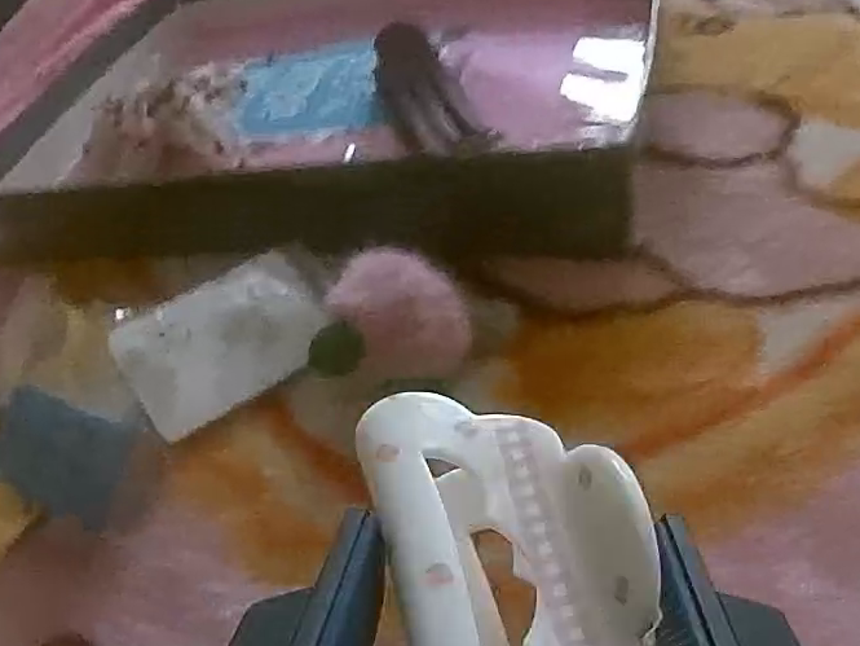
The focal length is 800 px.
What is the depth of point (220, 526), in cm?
19.0
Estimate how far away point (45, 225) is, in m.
0.28
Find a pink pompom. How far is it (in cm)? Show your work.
Location: (409, 315)
Endpoints: (368, 250), (433, 377)
Span in pixels = √((433 - 368)² + (377 - 250)²) = 143 px
Actual span ≈ 3.8 cm
Depth = focal length × actual span / span in pixels = 800 × 3.8 / 143 = 21.3 cm
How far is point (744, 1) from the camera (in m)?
0.37
